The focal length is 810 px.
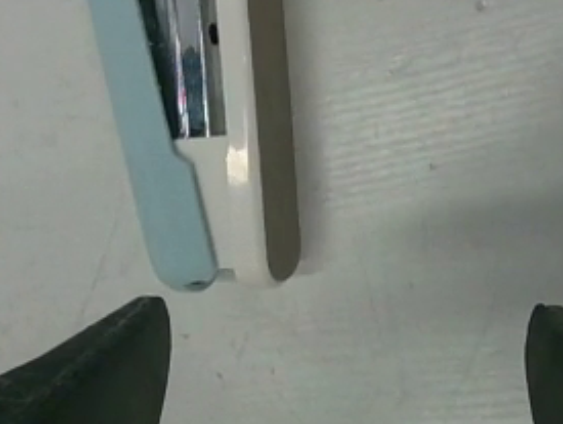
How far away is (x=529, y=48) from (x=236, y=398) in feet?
0.461

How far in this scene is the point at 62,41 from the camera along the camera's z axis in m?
0.267

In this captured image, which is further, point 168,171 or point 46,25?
point 46,25

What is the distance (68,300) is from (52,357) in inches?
6.71

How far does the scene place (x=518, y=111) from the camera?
0.718 feet

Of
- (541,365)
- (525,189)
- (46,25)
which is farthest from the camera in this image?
(46,25)

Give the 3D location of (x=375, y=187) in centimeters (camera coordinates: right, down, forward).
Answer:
(2.8, -0.7, 23.6)

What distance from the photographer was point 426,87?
0.745 ft

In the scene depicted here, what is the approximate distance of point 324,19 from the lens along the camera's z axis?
0.235 metres

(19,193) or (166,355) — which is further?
(19,193)

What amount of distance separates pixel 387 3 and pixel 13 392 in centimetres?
16.5

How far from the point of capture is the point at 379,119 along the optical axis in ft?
0.765

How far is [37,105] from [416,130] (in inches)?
4.98

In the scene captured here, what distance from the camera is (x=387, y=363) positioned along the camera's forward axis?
242 millimetres

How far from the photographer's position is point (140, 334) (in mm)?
132

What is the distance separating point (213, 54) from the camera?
227mm

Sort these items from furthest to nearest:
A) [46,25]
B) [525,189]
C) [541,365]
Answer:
1. [46,25]
2. [525,189]
3. [541,365]

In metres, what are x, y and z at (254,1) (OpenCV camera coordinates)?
(-0.007, -0.057, 0.219)

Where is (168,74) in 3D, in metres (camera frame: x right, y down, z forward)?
(-0.031, -0.038, 0.229)

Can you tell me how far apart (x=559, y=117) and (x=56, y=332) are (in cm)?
17.9

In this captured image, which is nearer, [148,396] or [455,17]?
[148,396]

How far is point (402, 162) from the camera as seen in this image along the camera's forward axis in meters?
0.232
